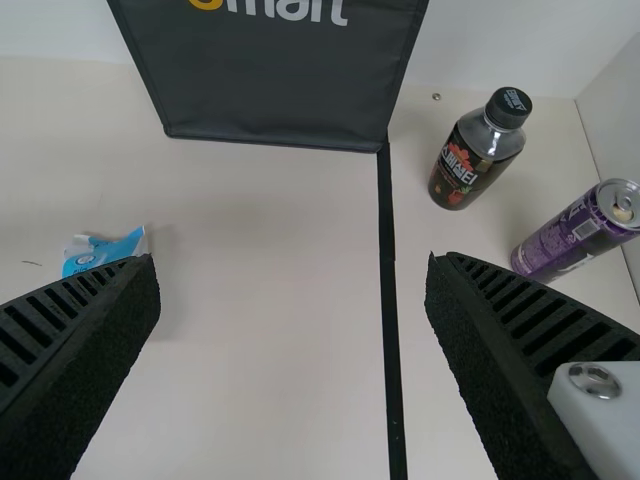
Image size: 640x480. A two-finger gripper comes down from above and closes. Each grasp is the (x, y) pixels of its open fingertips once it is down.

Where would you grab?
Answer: [[466, 99], [530, 148]]

